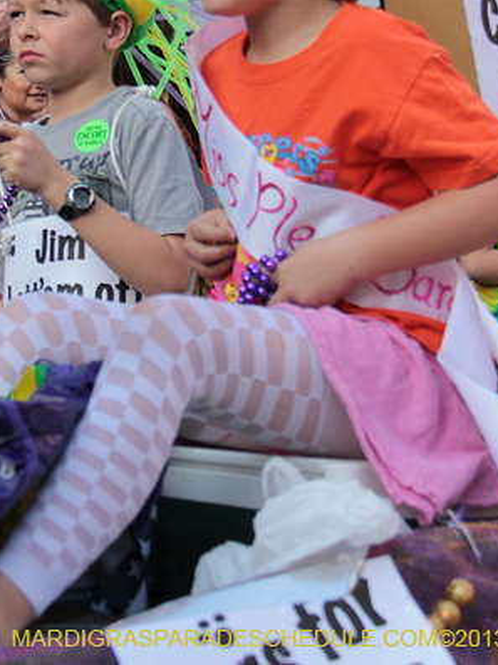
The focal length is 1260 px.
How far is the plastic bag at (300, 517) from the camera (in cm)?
172.9
